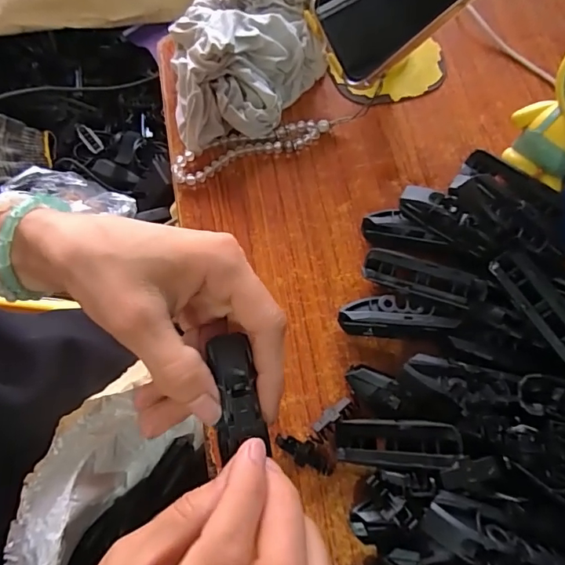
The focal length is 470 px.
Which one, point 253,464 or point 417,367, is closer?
point 253,464

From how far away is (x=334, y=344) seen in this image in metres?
0.296

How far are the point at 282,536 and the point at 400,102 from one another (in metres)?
0.300

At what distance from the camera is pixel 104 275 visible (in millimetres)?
194

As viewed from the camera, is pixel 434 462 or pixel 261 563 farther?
pixel 434 462

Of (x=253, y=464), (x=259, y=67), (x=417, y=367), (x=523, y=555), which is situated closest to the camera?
(x=253, y=464)

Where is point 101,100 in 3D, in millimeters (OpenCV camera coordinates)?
(-289, -291, 735)

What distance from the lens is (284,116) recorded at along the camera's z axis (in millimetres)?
340

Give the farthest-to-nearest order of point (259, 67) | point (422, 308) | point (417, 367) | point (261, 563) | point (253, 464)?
1. point (259, 67)
2. point (422, 308)
3. point (417, 367)
4. point (253, 464)
5. point (261, 563)

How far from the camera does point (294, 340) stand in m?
0.296

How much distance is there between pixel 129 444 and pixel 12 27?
0.683 meters

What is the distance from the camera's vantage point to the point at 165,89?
0.350 metres

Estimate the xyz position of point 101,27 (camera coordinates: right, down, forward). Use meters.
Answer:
(-0.289, -0.409, 0.728)

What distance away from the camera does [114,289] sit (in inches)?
7.59

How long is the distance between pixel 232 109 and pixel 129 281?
16.6 centimetres

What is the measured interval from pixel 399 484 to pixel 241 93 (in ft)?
0.831

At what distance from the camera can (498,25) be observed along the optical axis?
0.370 metres

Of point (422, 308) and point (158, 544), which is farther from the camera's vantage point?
point (422, 308)

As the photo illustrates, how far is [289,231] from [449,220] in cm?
10.2

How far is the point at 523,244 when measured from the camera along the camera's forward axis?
0.872 feet

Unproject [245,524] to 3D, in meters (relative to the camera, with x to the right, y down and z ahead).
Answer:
(-0.012, 0.081, 0.165)

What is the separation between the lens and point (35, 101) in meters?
0.719

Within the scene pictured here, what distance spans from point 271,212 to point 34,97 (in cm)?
59.7
